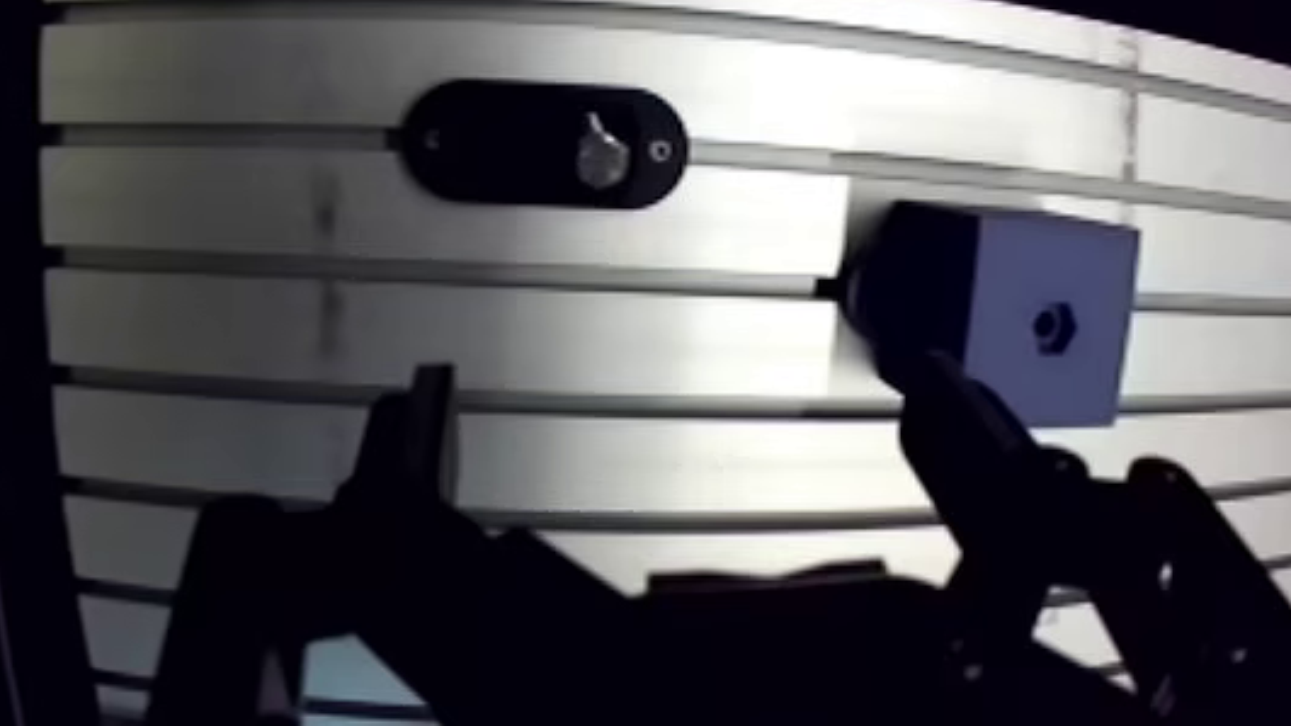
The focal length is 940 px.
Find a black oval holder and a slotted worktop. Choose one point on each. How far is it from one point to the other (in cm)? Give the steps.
Black oval holder: pixel (493, 142), depth: about 33.3 cm
Slotted worktop: pixel (226, 329), depth: about 35.5 cm
Difference in the image plane: about 12.6 cm
Depth difference = 35.5 - 33.3 = 2.2 cm
Total distance = sqrt(difference in the image plane^2 + depth difference^2) = sqrt(12.6^2 + 2.2^2) = 12.8 cm
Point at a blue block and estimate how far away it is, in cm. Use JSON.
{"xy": [1003, 287], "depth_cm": 28.6}
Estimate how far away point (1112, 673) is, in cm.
39.0
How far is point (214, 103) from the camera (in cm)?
34.1
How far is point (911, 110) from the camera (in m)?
0.346
